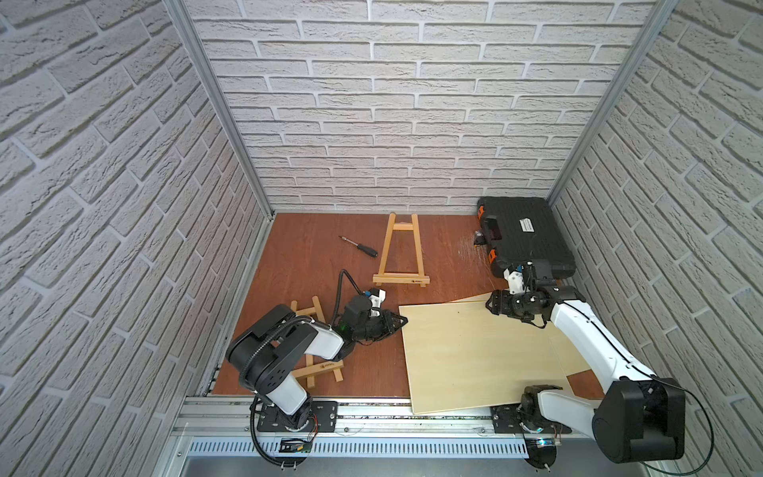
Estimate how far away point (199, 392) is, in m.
0.837
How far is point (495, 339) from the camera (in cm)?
86.3
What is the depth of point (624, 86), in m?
0.834
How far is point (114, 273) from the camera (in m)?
0.566
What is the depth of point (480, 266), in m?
1.069
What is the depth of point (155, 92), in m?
0.661
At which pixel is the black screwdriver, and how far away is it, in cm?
(370, 251), 109.0 cm
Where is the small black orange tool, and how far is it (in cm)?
(479, 239), 113.1 cm
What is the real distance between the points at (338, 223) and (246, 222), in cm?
34.9
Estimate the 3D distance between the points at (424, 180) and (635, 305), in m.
0.778
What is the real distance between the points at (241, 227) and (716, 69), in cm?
134.3
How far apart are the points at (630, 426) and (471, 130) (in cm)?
86.4
